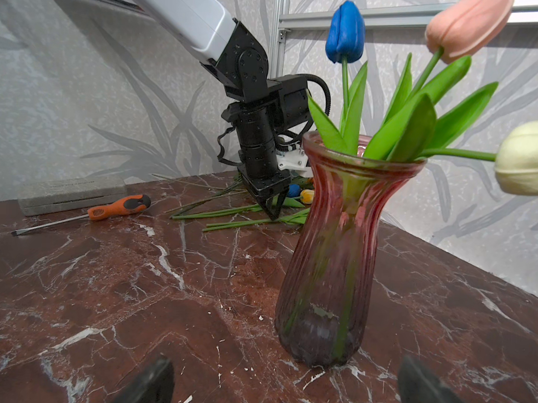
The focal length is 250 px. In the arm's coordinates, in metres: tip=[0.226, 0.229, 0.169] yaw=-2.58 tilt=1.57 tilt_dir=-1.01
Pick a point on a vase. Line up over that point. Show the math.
Vase: at (323, 300)
Going straight down, the gripper lands: below the picture
Offset right in the picture ~ 0.049 m
Offset up in the picture ~ 0.118 m
Picture right, in the arm's axes = (cos(yaw), sin(yaw)) = (cos(-2.58), sin(-2.58)) = (-0.846, -0.533)
Picture up, in the arm's axes = (-sin(yaw), cos(yaw)) = (0.533, -0.846)
Move = offset right * picture right + offset up * picture up = 0.049 * (-0.846, -0.533) + 0.118 * (0.533, -0.846) = (0.021, -0.126) m
Goal = tip + move = (0.226, 0.229) + (0.021, -0.126) = (0.247, 0.103) m
Length of the move = sqrt(0.021**2 + (-0.126)**2) = 0.128 m
Lined up before the move (within 0.02 m)? 0.128 >= 0.02, so no
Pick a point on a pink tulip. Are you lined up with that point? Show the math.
Pink tulip: at (465, 27)
Going straight down, the gripper lands: below the picture
Offset right in the picture ~ 0.098 m
Offset up in the picture ~ 0.127 m
Picture right, in the arm's axes = (cos(yaw), sin(yaw)) = (cos(-2.58), sin(-2.58)) = (-0.846, -0.533)
Picture up, in the arm's axes = (-sin(yaw), cos(yaw)) = (0.533, -0.846)
Move = offset right * picture right + offset up * picture up = 0.098 * (-0.846, -0.533) + 0.127 * (0.533, -0.846) = (-0.015, -0.160) m
Goal = tip + move = (0.226, 0.229) + (-0.015, -0.160) = (0.211, 0.069) m
Length of the move = sqrt((-0.015)**2 + (-0.160)**2) = 0.161 m
Lined up (within 0.02 m)? 0.161 >= 0.02, so no
